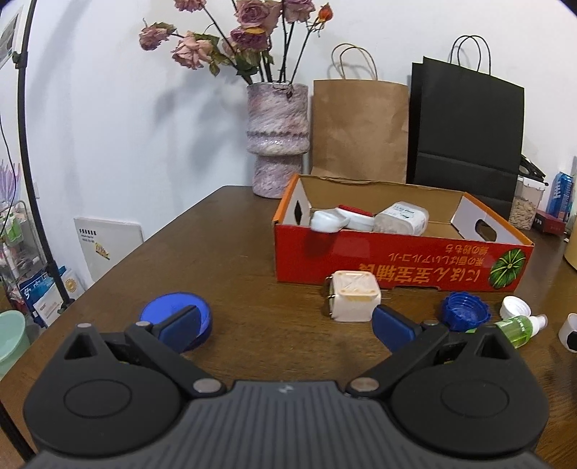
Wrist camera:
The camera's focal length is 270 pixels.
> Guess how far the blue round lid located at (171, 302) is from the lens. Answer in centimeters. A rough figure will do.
23
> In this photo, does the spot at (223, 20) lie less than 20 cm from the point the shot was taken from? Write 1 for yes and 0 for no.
0
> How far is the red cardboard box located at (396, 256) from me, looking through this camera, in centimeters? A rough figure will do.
26
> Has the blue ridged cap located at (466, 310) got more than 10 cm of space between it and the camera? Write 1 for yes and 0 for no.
1
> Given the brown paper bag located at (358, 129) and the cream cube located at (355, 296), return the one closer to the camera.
cream cube
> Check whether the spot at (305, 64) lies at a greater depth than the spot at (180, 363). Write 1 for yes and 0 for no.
1
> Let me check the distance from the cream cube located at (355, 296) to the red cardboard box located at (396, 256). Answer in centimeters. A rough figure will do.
7
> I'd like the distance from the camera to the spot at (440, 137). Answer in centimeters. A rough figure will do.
43
